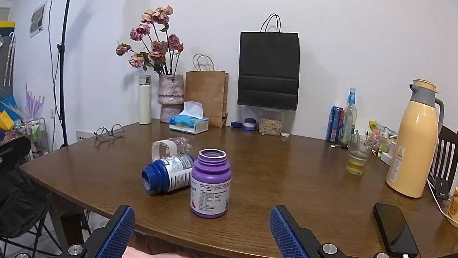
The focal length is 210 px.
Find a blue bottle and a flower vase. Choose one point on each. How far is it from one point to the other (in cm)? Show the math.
Blue bottle: at (163, 176), depth ≈ 36.4 cm
Flower vase: at (171, 97), depth ≈ 98.2 cm
Gap in the image plane ≈ 30.8 cm
Depth gap = 98.2 - 36.4 = 61.8 cm
Straight-line distance = sqrt(gap in the image plane^2 + depth gap^2) = sqrt(30.8^2 + 61.8^2) = 69.0 cm
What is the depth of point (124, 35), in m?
1.088
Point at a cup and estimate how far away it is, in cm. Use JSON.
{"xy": [359, 145], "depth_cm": 48.4}
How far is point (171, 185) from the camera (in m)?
0.372
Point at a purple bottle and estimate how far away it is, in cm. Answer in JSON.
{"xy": [210, 174], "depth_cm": 30.6}
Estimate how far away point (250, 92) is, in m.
0.843
